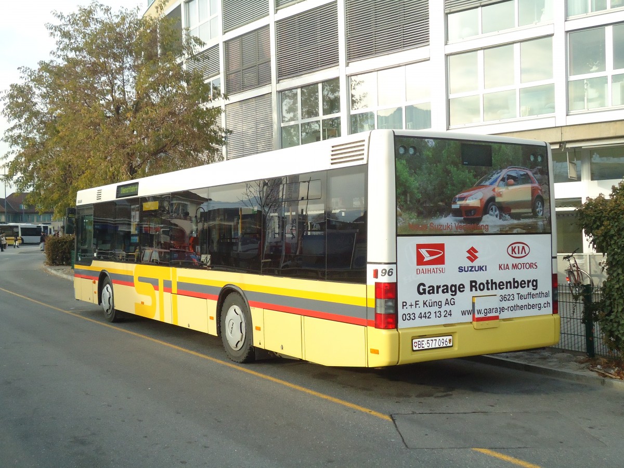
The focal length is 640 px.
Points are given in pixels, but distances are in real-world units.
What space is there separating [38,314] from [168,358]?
22.2 feet

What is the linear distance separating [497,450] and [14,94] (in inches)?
1200

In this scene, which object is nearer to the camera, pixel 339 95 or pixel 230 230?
pixel 230 230

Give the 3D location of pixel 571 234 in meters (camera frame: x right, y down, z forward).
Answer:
(7.10, 0.02, 17.36)

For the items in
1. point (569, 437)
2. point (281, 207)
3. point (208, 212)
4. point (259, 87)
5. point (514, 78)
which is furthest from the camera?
point (259, 87)

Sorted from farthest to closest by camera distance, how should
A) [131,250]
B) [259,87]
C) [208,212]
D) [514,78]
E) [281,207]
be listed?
[259,87], [514,78], [131,250], [208,212], [281,207]

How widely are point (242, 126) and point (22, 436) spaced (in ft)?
70.4

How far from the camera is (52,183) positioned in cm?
2931

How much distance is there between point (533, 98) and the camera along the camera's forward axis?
55.5ft

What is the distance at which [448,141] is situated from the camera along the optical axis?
6.86m

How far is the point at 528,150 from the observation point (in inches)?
292

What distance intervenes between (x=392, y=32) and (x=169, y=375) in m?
14.8

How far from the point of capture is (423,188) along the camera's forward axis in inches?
261

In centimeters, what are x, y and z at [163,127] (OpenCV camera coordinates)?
(-485, -348, 2067)

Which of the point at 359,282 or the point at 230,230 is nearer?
the point at 359,282

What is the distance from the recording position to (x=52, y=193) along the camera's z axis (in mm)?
29625

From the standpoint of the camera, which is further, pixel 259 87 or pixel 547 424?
pixel 259 87

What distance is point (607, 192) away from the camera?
1688cm

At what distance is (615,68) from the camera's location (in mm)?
15711

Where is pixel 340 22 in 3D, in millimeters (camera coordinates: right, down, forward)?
(936, -6997, 20969)

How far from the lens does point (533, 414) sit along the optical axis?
20.3ft

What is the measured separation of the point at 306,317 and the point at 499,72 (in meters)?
12.5

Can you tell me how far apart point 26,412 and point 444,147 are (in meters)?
5.09
